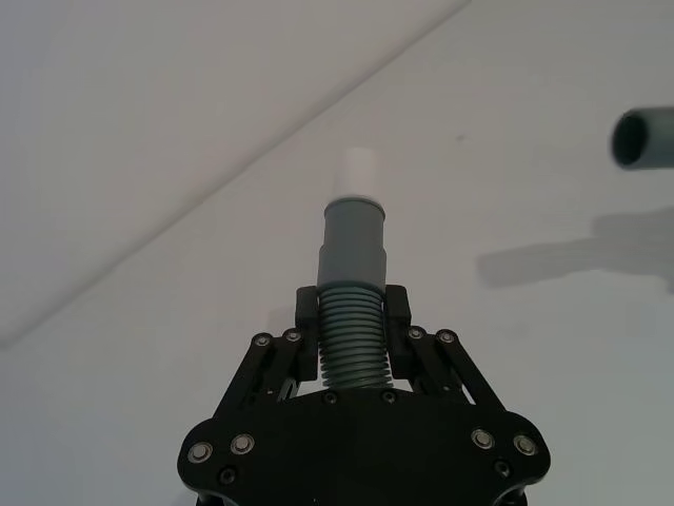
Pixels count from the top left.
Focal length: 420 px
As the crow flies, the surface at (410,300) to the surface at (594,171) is 155 millimeters.
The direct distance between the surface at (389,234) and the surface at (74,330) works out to 285 millimeters.
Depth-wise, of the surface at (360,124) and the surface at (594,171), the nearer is the surface at (594,171).
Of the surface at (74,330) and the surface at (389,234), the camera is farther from the surface at (74,330).
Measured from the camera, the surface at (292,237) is 342 millimeters away.
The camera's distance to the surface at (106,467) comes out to 272 millimeters.
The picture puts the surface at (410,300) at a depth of 274 millimeters.
